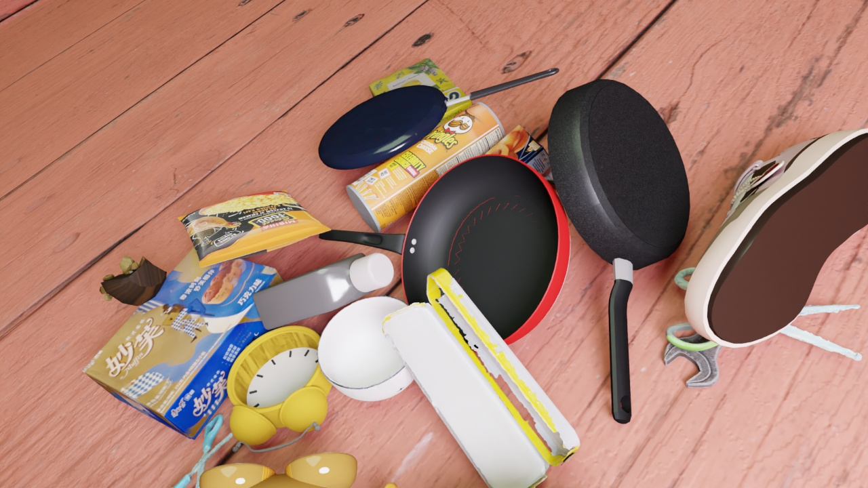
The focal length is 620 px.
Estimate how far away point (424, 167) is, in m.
0.80
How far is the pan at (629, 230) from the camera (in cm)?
61.9
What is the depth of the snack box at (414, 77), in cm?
98.6
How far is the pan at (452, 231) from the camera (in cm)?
71.0
